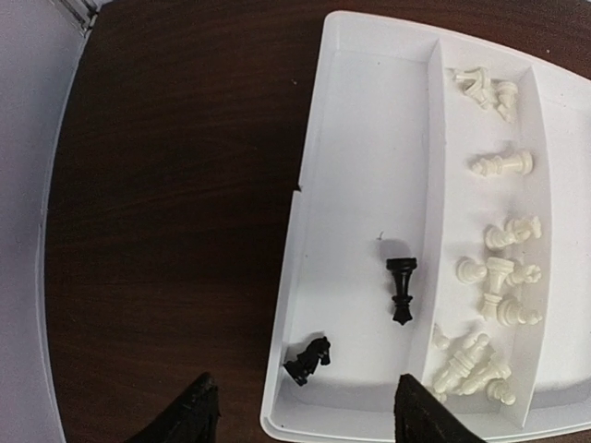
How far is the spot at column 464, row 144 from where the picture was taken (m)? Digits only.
0.197
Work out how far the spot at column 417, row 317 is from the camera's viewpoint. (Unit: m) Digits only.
0.180
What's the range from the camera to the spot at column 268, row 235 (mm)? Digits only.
200
